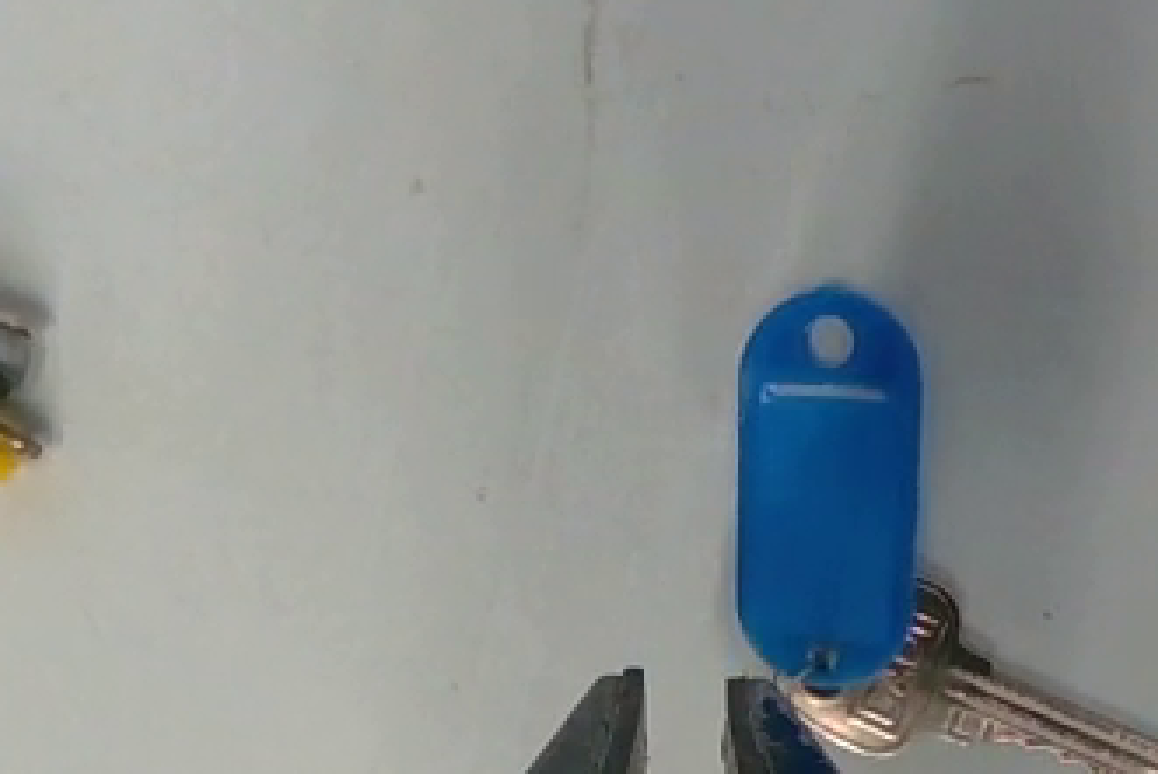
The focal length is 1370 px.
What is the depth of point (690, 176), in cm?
16.8
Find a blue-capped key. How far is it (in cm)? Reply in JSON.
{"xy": [830, 365], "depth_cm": 16.5}
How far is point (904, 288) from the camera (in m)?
0.16
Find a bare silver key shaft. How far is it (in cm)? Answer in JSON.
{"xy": [946, 691], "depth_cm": 17.4}
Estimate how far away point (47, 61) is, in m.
0.19
